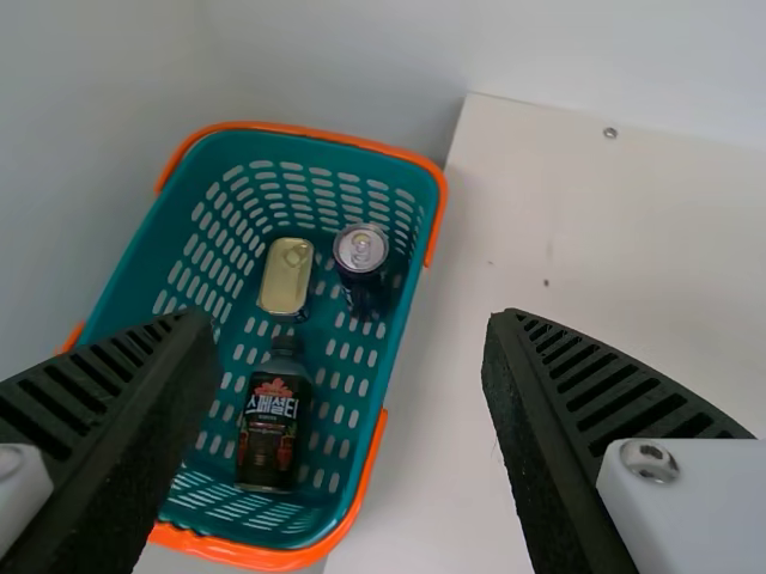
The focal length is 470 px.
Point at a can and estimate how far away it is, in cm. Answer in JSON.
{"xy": [360, 248], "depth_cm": 46.6}
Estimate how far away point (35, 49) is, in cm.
41.4
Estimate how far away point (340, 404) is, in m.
0.553
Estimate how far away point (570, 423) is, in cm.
8.0
